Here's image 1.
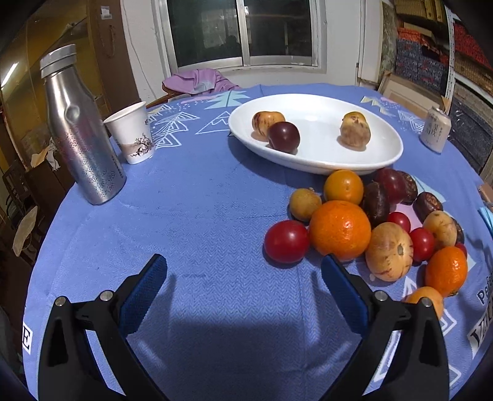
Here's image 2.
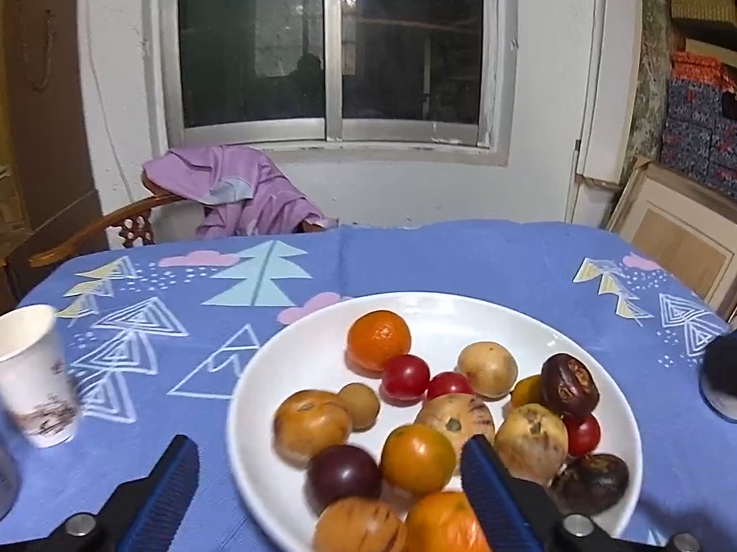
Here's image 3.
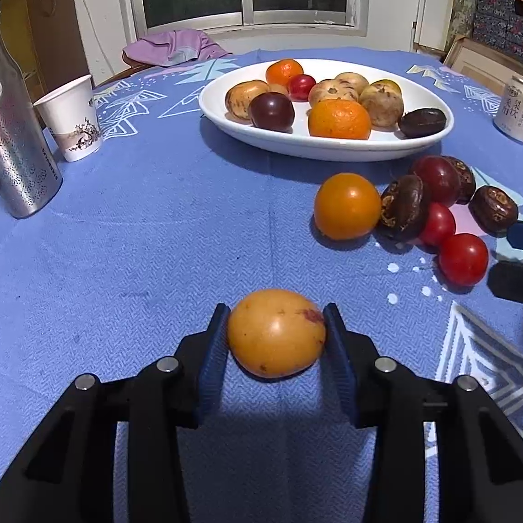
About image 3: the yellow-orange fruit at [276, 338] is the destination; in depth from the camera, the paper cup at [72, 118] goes closer
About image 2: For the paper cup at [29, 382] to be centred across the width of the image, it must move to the right.
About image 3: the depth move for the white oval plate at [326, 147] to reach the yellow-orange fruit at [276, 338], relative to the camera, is closer
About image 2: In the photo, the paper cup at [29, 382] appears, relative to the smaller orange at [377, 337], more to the left.
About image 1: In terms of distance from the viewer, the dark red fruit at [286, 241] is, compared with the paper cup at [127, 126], closer.
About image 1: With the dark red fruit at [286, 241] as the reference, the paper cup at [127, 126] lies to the left in the picture.
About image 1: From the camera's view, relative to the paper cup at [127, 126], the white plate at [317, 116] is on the right.
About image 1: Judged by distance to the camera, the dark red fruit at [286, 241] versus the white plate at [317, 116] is closer.
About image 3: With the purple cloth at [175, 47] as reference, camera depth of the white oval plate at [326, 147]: closer.
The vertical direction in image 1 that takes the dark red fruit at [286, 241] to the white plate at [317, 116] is up.
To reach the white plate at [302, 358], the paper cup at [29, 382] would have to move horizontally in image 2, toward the right.
